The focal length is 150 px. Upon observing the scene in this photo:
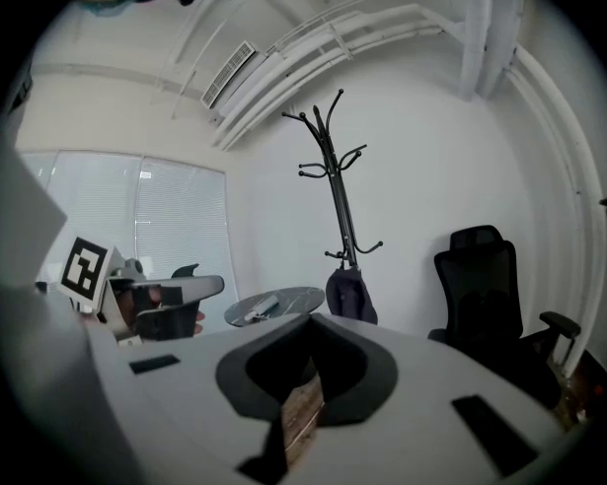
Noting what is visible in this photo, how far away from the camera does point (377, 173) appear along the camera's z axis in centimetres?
98.7

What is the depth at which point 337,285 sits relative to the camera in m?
0.458

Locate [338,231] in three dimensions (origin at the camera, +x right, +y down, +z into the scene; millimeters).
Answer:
(289, -95, 1220)

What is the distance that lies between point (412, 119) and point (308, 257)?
1.474 metres

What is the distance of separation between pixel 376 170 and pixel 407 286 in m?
0.891

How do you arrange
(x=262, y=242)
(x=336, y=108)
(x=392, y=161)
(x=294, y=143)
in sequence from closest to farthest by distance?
(x=392, y=161)
(x=336, y=108)
(x=294, y=143)
(x=262, y=242)

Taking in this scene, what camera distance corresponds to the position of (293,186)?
1.488m

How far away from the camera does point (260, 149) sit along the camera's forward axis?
184.3 centimetres

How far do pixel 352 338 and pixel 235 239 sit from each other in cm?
202.2

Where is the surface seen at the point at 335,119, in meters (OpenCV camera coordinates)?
(0.294, -1.173, 1.155)

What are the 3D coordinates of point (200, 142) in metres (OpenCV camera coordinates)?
(-1.485, -1.427, 1.650)

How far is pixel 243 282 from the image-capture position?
5.996 ft

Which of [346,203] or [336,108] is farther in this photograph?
[336,108]

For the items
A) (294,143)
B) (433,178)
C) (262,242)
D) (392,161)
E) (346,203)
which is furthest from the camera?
(262,242)

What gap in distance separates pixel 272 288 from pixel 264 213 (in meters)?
0.914

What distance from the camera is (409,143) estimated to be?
0.818 meters

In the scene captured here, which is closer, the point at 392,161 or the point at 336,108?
the point at 392,161

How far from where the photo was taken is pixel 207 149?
5.666 ft

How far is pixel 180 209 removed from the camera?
4.724 ft

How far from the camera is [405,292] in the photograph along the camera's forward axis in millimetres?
916

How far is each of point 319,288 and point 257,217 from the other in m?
1.169

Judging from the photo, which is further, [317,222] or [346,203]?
[317,222]

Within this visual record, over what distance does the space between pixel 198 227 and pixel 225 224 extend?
340mm
